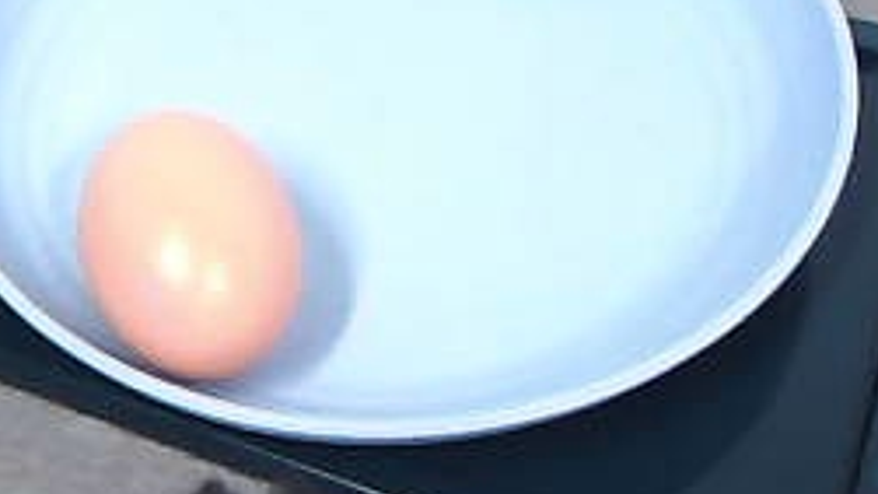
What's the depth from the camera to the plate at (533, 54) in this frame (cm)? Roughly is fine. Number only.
37
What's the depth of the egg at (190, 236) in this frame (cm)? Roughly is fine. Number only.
29
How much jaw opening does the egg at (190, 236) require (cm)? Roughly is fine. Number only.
4
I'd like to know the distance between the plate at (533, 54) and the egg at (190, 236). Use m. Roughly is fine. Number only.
0.11
